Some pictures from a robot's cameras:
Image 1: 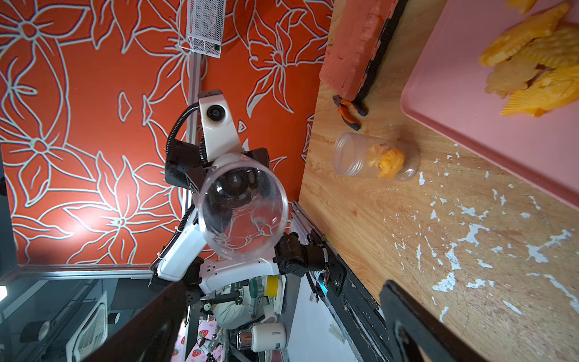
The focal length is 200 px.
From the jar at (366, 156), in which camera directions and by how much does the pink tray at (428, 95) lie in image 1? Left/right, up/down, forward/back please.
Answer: 0.107 m right, 0.090 m up, 0.019 m forward
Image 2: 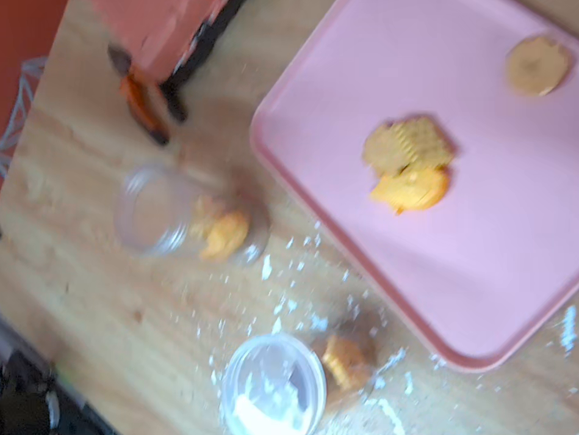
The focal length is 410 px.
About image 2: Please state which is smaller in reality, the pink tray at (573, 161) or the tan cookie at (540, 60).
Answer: the tan cookie
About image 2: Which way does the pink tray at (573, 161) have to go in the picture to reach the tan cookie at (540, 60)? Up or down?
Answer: up
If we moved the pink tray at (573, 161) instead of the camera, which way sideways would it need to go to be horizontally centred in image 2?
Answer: left
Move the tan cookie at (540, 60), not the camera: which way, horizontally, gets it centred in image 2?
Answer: left
